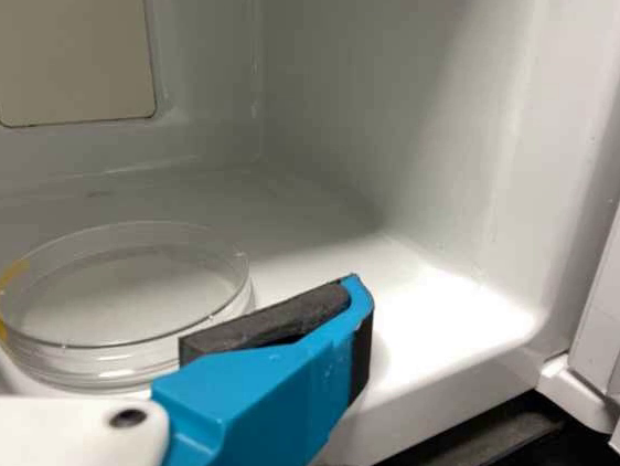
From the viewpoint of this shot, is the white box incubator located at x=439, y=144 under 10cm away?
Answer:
no
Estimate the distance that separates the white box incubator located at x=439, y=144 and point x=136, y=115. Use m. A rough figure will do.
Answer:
About 0.24m, straight-line.
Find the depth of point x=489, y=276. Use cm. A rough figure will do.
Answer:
22cm or so.
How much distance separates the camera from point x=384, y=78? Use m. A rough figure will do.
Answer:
Roughly 0.26m from the viewpoint.
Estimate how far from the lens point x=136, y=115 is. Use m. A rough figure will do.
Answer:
Estimated at 0.37m.
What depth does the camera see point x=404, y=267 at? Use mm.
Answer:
252mm from the camera.
